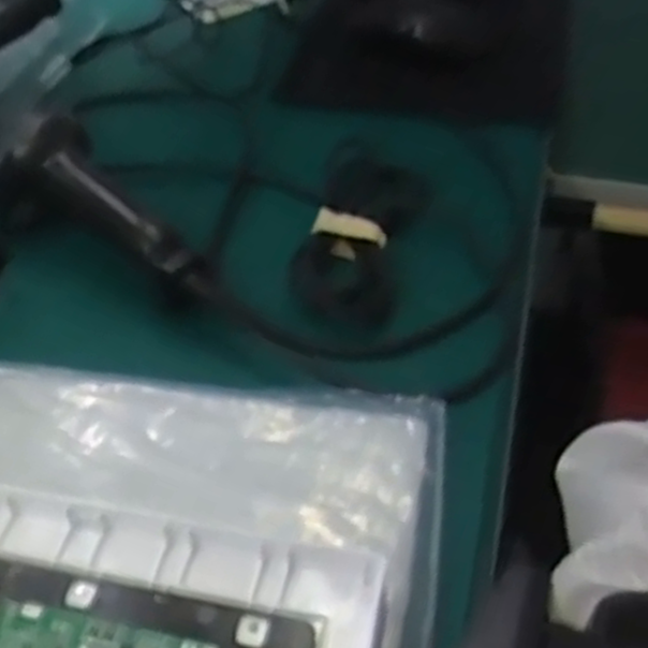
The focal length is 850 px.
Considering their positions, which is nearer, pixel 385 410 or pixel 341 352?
pixel 385 410

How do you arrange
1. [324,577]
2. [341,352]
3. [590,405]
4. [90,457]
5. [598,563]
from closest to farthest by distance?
1. [598,563]
2. [324,577]
3. [90,457]
4. [341,352]
5. [590,405]

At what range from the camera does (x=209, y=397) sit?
41.5 cm

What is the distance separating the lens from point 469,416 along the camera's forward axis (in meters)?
0.413

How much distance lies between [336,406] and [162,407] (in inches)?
3.33

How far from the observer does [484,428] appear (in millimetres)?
408

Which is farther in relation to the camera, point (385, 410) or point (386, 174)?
point (386, 174)

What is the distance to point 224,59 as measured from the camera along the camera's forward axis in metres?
0.665

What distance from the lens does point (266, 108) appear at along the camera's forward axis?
617 mm

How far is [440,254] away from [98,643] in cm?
28.3

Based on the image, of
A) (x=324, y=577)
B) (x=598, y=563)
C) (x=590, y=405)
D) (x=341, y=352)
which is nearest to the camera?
(x=598, y=563)

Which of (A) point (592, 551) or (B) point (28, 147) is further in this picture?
(B) point (28, 147)

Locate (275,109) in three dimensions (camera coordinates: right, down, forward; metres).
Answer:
(-0.036, -0.157, 0.618)

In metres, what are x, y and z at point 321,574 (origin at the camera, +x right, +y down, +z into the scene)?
(-0.001, 0.101, 0.343)

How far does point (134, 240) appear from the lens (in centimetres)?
47.1

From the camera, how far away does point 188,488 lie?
1.234 feet

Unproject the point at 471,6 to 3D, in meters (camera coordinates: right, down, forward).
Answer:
(0.114, -0.246, 0.661)

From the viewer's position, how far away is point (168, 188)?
56.2 cm

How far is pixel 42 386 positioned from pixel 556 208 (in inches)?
15.16

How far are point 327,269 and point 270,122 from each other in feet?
0.550

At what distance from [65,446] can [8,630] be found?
9.4 centimetres

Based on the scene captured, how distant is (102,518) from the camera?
1.159 ft

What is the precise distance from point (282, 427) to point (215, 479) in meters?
0.042
